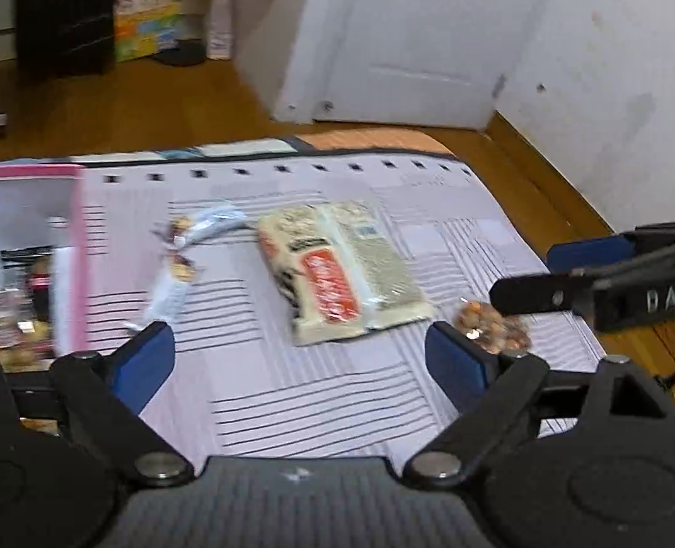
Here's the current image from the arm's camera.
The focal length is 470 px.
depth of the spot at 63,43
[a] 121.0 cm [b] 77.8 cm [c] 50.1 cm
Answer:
[a]
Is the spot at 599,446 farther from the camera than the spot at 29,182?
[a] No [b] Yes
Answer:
[a]
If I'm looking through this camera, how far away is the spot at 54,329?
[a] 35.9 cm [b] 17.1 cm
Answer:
[a]
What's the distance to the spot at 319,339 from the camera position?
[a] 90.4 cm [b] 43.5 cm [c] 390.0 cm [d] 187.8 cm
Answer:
[b]
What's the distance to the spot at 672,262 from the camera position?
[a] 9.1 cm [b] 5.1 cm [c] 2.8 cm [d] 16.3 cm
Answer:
[d]
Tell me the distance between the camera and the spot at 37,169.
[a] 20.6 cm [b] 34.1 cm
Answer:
[b]
